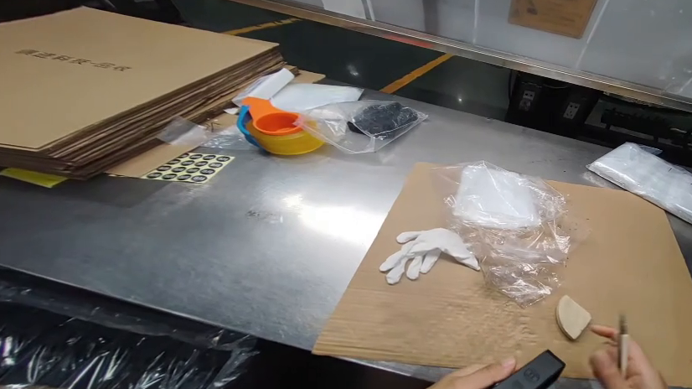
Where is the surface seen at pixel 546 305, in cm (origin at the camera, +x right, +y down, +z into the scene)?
(25.1, 21.0, 29.0)

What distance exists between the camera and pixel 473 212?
0.43m

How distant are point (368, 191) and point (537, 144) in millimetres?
415

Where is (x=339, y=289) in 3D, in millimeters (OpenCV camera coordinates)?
(-12, 174, 416)

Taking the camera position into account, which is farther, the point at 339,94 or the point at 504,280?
the point at 339,94

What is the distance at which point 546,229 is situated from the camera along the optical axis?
36.3cm

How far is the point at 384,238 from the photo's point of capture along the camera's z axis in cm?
45.5

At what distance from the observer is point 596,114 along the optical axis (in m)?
1.29

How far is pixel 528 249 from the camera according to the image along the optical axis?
0.35m

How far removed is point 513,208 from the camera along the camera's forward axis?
40.9 centimetres

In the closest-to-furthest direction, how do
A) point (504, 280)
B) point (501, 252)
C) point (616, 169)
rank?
point (504, 280), point (501, 252), point (616, 169)

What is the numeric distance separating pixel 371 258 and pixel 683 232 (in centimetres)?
59.4

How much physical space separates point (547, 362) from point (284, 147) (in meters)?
0.63

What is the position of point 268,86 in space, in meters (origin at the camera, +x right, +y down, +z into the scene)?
(-0.138, -0.301, 0.767)

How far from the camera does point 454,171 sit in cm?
50.8

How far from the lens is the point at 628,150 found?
0.41m

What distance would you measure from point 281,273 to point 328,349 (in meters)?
0.15

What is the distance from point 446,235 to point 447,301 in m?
0.13

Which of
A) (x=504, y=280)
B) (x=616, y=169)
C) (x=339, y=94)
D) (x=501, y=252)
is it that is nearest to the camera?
(x=504, y=280)

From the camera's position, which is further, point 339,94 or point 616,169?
point 339,94

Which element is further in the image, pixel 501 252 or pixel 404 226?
pixel 404 226

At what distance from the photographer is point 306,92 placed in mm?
782

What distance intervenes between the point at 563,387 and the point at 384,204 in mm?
439
